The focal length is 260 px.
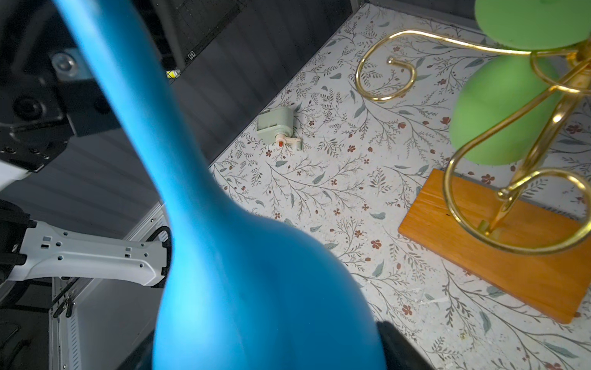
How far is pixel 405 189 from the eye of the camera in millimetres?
486

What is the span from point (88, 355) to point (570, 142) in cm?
108.7

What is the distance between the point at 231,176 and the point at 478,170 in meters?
0.526

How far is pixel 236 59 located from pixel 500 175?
0.602 meters

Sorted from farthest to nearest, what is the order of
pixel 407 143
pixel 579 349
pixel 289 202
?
pixel 289 202 → pixel 407 143 → pixel 579 349

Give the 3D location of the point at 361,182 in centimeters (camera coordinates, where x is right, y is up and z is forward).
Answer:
(12.9, 0.4, 52.4)

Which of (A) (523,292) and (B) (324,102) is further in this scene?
(B) (324,102)

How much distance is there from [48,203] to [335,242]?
0.671 m

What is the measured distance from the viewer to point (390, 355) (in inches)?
2.60

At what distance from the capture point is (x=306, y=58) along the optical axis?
788mm

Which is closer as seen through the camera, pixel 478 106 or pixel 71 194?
pixel 478 106

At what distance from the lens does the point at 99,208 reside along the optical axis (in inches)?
25.90

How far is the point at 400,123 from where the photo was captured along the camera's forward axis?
54.2 centimetres

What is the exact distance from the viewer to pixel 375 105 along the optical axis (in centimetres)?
58.4

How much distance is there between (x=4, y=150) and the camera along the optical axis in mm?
177

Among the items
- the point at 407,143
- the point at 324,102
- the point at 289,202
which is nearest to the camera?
the point at 407,143

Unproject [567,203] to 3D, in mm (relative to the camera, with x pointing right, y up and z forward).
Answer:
(382, -25, 394)

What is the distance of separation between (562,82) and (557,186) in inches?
13.60

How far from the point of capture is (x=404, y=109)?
551 mm

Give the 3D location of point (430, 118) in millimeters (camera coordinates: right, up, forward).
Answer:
(259, 120, 521)

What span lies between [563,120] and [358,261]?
1.098 feet

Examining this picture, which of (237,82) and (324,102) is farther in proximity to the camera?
(237,82)

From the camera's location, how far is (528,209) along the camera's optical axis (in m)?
0.391
